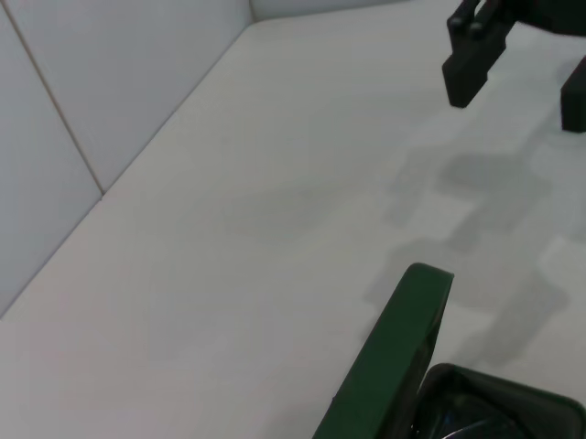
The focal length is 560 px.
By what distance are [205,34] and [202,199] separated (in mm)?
270

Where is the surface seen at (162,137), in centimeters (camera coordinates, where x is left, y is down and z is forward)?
(11.7, -8.0, 52.7)

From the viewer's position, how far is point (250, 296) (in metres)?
0.332

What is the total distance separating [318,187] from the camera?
0.405 metres

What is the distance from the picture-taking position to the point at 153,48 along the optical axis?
1.710ft

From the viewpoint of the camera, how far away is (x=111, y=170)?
471 millimetres

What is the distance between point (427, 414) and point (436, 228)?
0.130m

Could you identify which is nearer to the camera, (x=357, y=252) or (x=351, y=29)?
(x=357, y=252)

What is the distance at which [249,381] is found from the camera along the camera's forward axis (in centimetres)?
28.4

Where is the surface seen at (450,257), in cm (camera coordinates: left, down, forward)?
(-9.3, 2.0, 31.9)

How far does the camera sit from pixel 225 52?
667 millimetres

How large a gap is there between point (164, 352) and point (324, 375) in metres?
0.095

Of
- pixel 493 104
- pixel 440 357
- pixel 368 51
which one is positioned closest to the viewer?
pixel 440 357

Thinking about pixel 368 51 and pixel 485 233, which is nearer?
pixel 485 233

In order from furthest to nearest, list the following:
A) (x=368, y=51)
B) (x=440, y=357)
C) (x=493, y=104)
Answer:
(x=368, y=51), (x=493, y=104), (x=440, y=357)

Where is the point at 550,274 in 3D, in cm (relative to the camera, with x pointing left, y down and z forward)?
(-13.7, 2.8, 29.4)

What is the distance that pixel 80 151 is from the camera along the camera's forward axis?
43.4 cm

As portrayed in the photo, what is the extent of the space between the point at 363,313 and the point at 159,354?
11.6cm

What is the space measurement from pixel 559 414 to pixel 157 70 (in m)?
0.440

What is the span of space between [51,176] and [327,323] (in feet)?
0.771

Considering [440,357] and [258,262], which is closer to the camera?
[440,357]

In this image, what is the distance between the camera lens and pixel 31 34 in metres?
0.382

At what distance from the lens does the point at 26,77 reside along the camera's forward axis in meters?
0.380
